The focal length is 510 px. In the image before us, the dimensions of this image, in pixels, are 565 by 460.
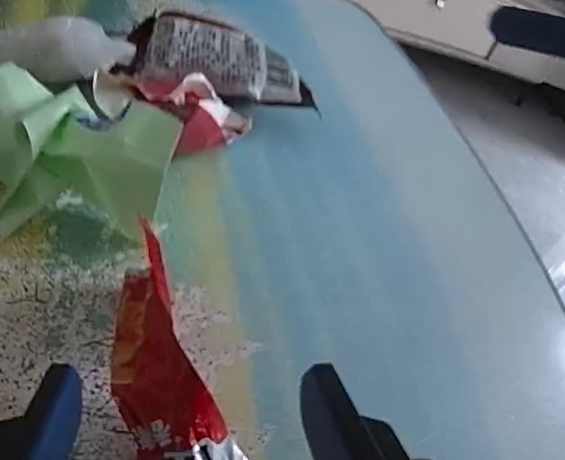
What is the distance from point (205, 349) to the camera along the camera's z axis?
6.98 inches

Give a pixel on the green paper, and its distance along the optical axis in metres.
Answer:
(68, 140), 0.172 metres

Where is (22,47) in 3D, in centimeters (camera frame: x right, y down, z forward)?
(-12.7, -9.4, 21.8)

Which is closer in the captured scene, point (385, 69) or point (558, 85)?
point (385, 69)

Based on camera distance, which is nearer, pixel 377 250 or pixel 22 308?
pixel 22 308

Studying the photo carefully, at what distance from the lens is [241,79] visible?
251 millimetres

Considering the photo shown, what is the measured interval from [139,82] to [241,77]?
5.4cm

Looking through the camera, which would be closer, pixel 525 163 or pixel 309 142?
pixel 309 142

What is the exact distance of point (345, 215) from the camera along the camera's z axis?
0.816 feet

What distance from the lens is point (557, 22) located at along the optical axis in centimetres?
18.9

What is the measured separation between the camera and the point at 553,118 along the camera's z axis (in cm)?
182.5

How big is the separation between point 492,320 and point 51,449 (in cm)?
21.6

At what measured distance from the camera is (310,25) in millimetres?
383

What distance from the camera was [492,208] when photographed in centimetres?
30.3

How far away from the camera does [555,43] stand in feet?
0.632

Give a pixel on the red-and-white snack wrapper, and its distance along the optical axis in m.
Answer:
[179,429], 0.125 m

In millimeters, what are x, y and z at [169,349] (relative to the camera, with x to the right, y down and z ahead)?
(-30, 33, 132)

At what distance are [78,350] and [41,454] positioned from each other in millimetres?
83

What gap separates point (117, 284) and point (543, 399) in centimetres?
20.7
